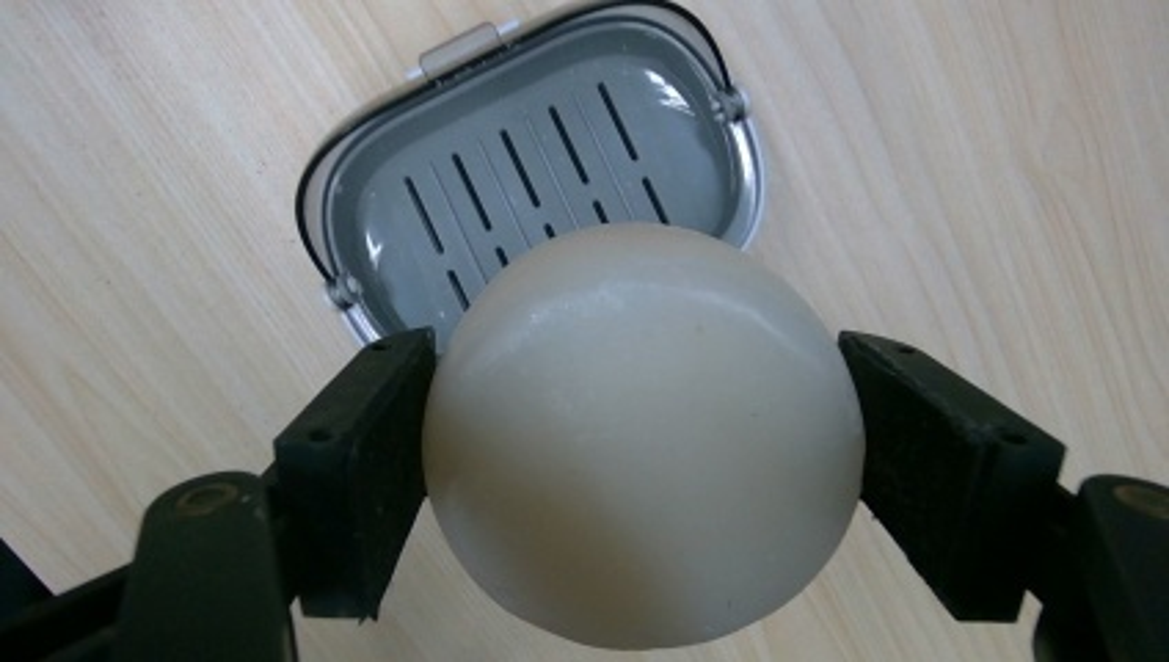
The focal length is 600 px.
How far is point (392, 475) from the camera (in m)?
0.077
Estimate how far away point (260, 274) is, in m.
0.219
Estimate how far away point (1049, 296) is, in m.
0.239
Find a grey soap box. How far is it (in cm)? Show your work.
Pixel: (566, 125)
Edges: (303, 241), (739, 93)
Size in pixels = sqrt((739 - 303)^2 + (241 - 93)^2) = 460 px
Physical size ≈ 14.4 cm
Depth = focal length * physical size / size in pixels = 600 * 14.4 / 460 = 18.8 cm
